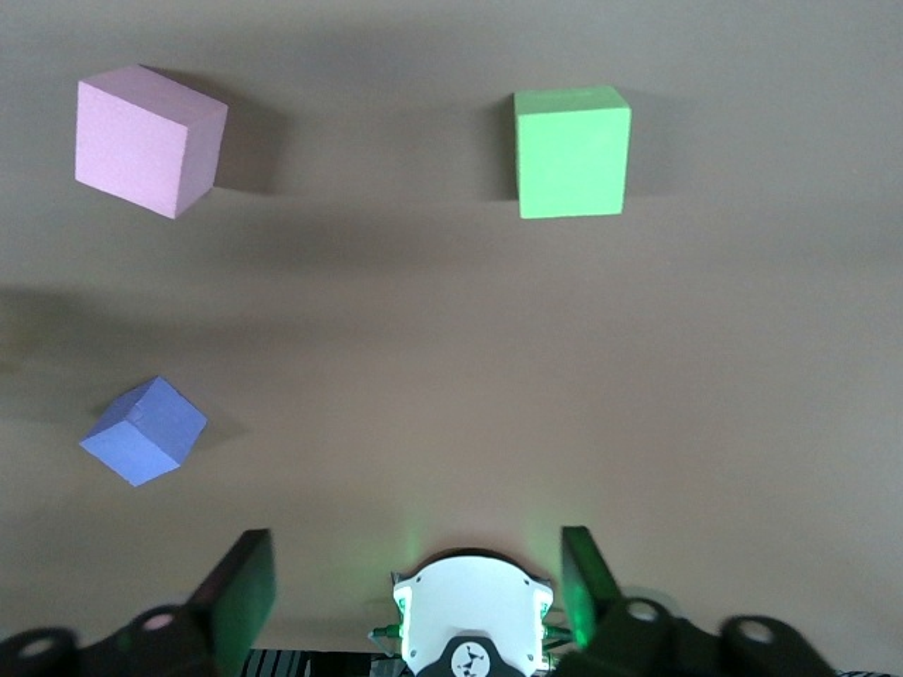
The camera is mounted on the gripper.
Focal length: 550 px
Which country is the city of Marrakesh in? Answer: Morocco
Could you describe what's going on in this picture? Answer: Three plain blocks, one pinkish-purple, one green and one blue, sit spread out on a bare greyish surface. At the bottom edge, two dark gripper fingers reach in, with a white rounded device glowing green between them. Soft shadows fall beside the blocks.
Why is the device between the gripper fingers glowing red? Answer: It's actually glowing green.
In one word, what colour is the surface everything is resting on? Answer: Grey
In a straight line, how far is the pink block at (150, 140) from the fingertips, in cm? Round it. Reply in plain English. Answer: Approximately 28 centimetres.
